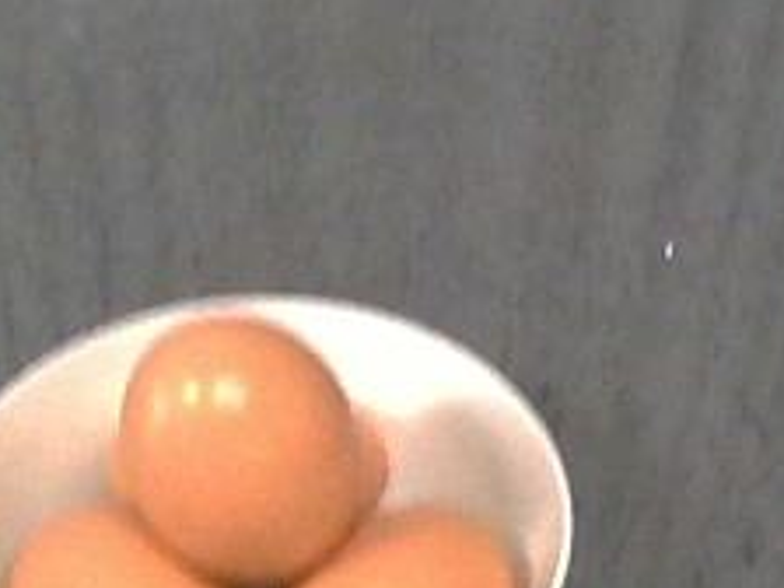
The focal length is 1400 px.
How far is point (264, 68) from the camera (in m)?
0.480
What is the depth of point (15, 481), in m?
0.274
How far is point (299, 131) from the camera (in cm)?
45.1
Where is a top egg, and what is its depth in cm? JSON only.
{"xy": [246, 467], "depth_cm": 23.7}
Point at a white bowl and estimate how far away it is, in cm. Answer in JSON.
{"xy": [470, 449], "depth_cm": 29.2}
